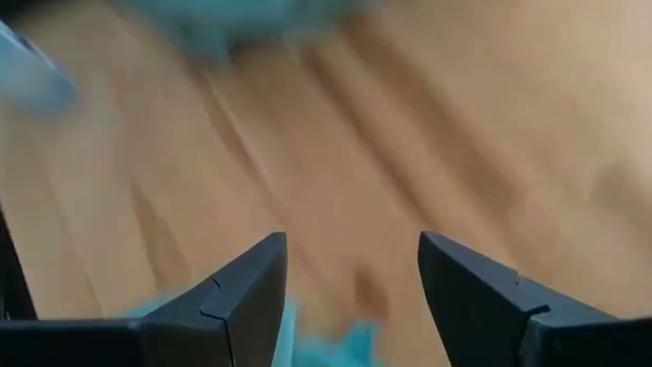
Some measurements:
Operator: the depth at the surface at [77, 45]? Give it in mm.
Robot: approx. 381mm
Operator: what is distance of the surface at [58, 163] to the camera
Give it in mm.
Robot: approx. 340mm
Operator: How much distance separates the camera from the surface at [54, 42]? Give it in mm.
Robot: approx. 385mm
Operator: What's the distance from my viewpoint to the surface at [572, 123]? Give it in mm.
Robot: approx. 301mm
Operator: Give me the depth of the surface at [176, 224]. Give it in mm.
Robot: approx. 310mm
